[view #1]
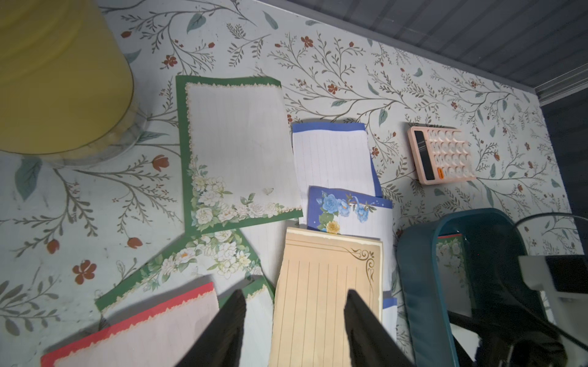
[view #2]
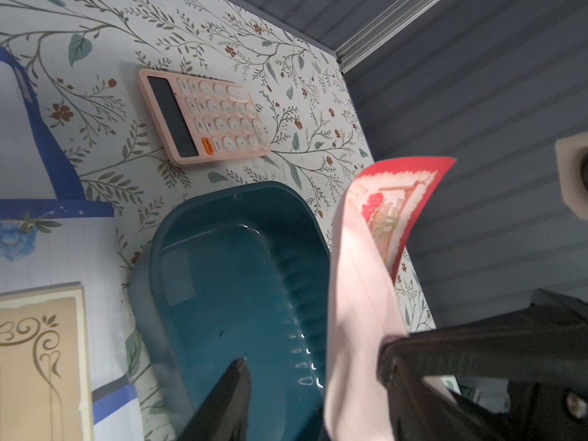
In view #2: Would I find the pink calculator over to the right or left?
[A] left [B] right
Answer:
A
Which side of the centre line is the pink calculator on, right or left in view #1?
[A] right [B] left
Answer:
A
